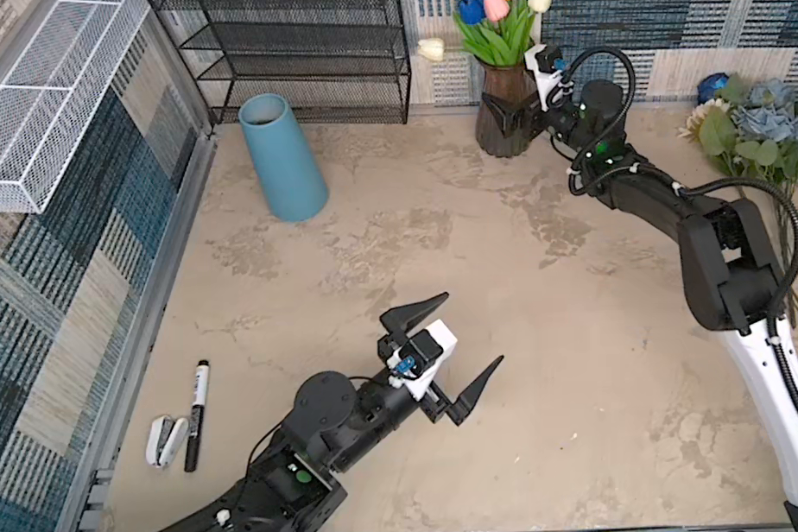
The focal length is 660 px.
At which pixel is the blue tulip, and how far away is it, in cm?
(470, 16), 95.8 cm
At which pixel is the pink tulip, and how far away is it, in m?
(497, 44), 0.994 m
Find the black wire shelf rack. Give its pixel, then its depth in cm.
(312, 21), 112.1 cm
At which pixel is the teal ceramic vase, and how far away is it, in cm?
(294, 187), 105.0 cm
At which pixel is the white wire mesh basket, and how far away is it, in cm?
(15, 153), 71.6 cm
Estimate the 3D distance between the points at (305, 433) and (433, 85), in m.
0.763
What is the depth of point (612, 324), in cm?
96.2
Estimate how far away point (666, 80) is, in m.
1.255
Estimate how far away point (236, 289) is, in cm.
101.5
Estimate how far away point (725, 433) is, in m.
0.866
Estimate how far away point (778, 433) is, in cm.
69.2
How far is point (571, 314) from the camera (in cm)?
98.9
